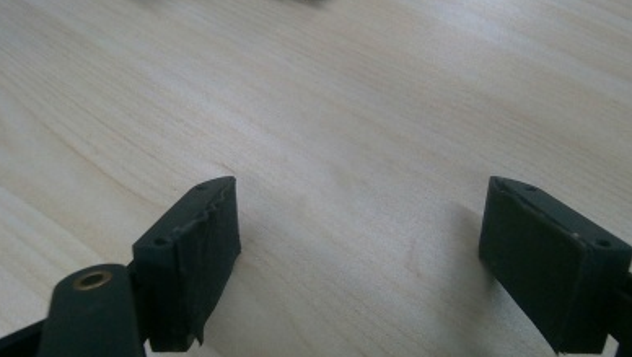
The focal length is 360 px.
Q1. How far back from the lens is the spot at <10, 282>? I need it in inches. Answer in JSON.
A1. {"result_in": 4.4}

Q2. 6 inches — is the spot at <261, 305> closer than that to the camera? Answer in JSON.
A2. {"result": true}

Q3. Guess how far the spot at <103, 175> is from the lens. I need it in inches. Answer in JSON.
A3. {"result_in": 4.9}

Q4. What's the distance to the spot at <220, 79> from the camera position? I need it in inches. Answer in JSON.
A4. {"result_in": 5.4}

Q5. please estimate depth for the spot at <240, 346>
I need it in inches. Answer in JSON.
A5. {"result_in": 4.0}

